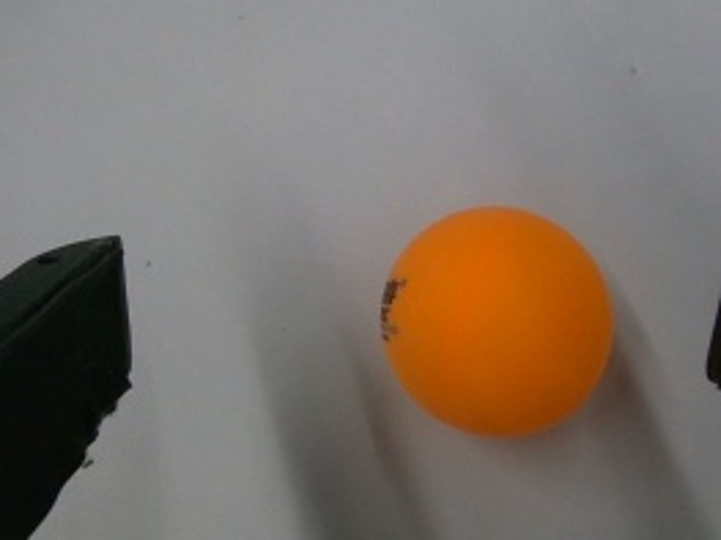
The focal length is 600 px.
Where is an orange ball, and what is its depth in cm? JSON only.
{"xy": [494, 316], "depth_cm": 8.8}
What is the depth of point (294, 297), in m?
0.131
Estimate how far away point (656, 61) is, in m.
0.140
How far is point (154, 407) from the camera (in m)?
0.127
